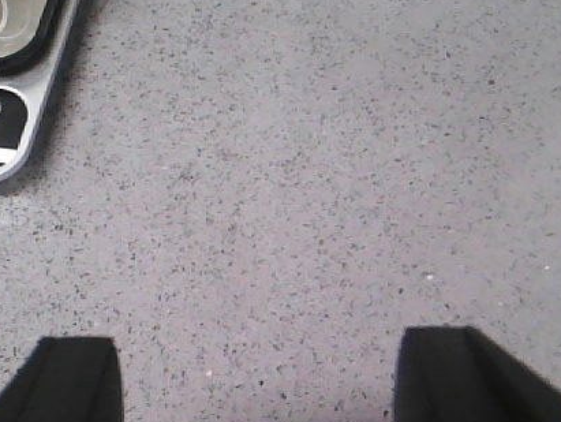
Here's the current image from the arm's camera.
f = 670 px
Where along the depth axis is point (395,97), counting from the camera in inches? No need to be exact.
Close to 14 inches.
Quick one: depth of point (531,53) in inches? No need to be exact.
15 inches from the camera.
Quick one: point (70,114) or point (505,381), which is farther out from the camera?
The farther one is point (70,114).
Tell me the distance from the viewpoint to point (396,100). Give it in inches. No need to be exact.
That's 14 inches.
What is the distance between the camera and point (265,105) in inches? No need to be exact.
About 14 inches from the camera.
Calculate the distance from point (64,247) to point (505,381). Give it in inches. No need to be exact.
My estimate is 10 inches.
